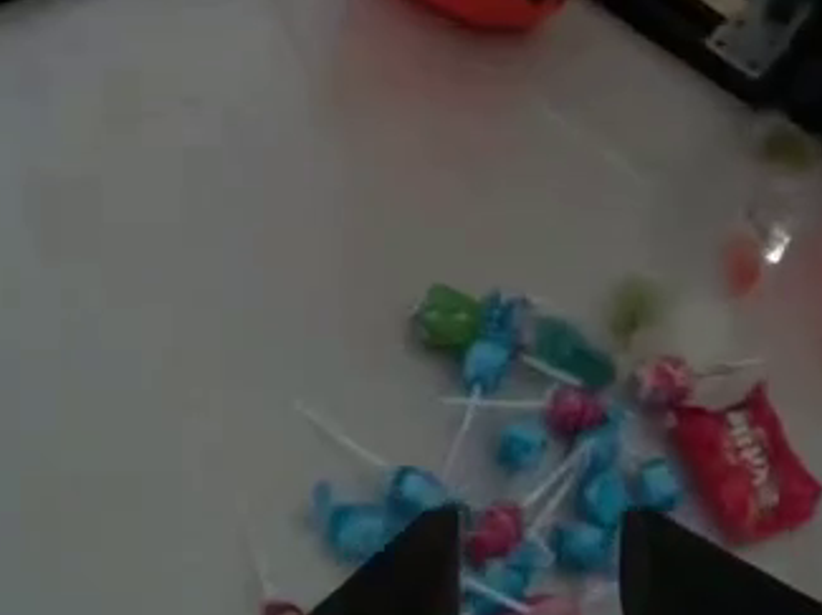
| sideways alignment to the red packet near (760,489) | Right 126 mm |
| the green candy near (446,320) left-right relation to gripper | Left |
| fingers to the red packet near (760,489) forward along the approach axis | 254 mm |
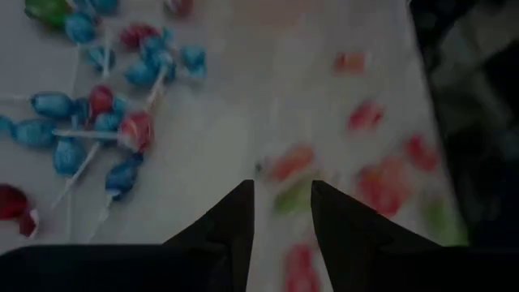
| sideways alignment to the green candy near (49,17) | Left 189 mm |
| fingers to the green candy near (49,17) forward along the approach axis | 147 mm |
